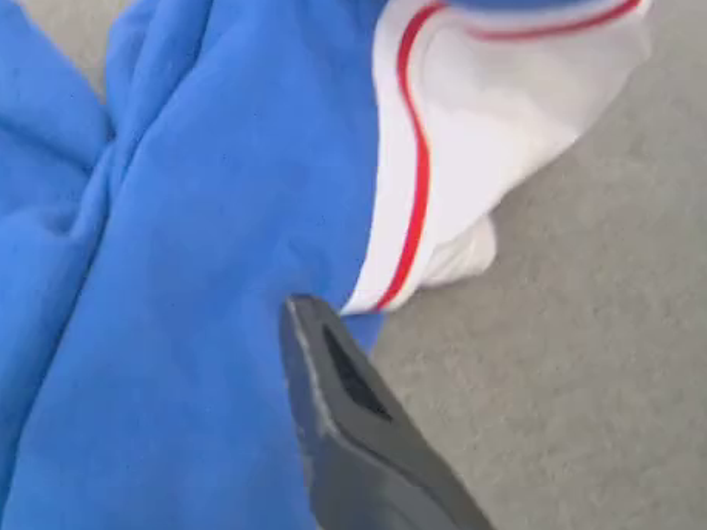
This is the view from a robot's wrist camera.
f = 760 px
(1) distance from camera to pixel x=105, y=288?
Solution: 15.9 cm
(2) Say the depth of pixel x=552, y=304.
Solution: 27.6 cm
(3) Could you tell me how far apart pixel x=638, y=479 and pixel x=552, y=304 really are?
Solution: 5.8 cm
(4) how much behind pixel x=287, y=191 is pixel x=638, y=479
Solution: 6.8 cm
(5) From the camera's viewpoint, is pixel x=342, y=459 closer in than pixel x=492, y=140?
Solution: yes
